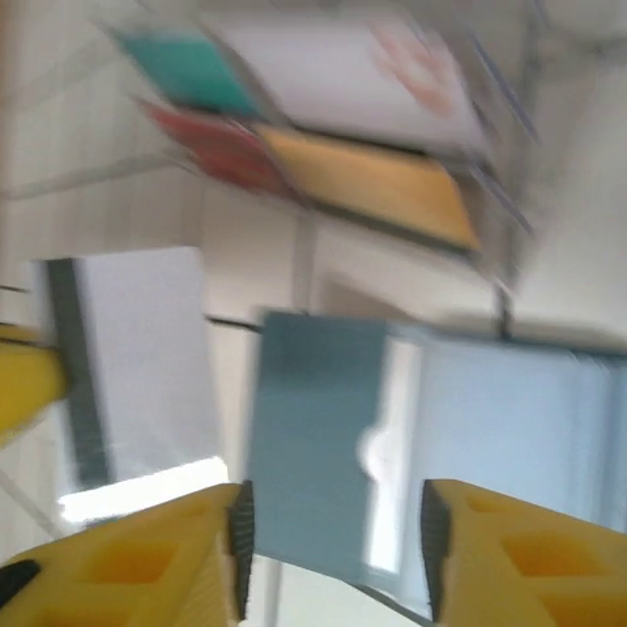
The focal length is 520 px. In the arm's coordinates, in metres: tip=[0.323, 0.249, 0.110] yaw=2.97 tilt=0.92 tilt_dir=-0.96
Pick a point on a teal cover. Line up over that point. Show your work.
Teal cover: at (186, 64)
Going straight down, the gripper lands at: (536, 455)
Error right in the picture ≈ -0.106 m
Error up in the picture ≈ 0.153 m
Picture right, in the arm's axes = (cos(yaw), sin(yaw)) = (cos(2.97), sin(2.97)) = (-0.985, 0.171)
Picture up, in the arm's axes = (-sin(yaw), cos(yaw)) = (-0.171, -0.985)
Move = error right · picture right + error up · picture up = -0.106 · (-0.985, 0.171) + 0.153 · (-0.171, -0.985) = (0.078, -0.169) m
Target = tip + move = (0.323, 0.249) + (0.078, -0.169) = (0.401, 0.080) m
Distance to move = √(0.078² + (-0.169)²) = 0.186 m
Lined up before moving (within 0.02 m)? 0.186 ≥ 0.02, so no
